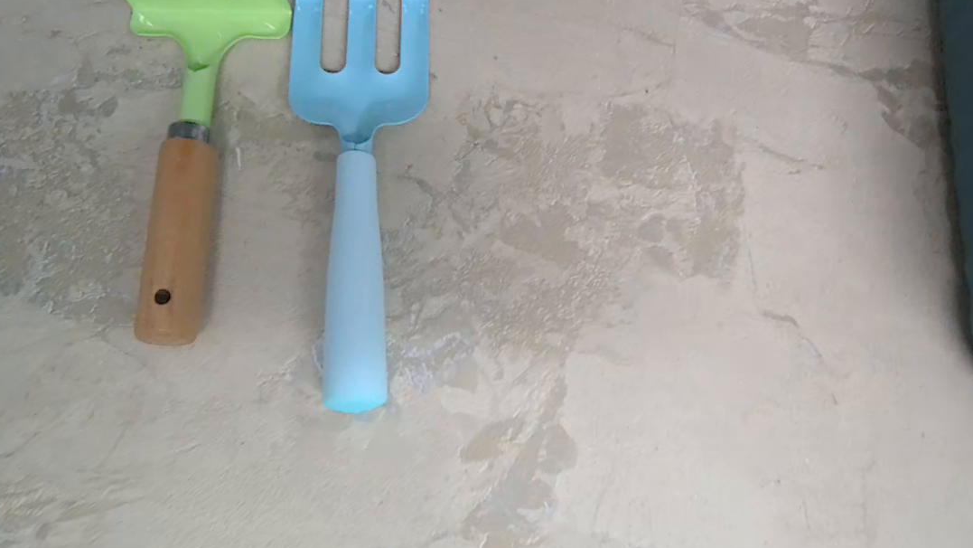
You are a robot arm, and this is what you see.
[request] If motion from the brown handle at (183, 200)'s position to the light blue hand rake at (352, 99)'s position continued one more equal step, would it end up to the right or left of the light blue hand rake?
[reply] Right
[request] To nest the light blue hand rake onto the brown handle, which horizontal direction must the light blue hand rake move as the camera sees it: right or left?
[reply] Left
